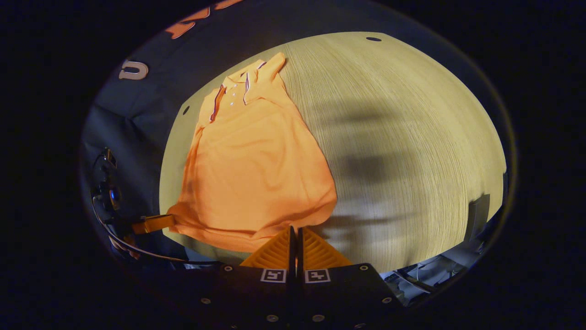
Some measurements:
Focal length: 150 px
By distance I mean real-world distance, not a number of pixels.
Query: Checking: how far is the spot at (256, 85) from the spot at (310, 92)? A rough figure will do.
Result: 143 mm
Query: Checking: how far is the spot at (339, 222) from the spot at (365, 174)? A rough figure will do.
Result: 71 mm
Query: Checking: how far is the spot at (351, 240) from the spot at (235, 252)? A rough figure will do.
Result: 186 mm
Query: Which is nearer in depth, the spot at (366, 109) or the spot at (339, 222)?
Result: the spot at (339, 222)
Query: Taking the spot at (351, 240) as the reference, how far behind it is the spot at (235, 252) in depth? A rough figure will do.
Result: 51 mm
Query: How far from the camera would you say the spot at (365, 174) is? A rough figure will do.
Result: 160 mm
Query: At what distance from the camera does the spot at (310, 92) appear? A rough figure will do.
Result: 226 mm
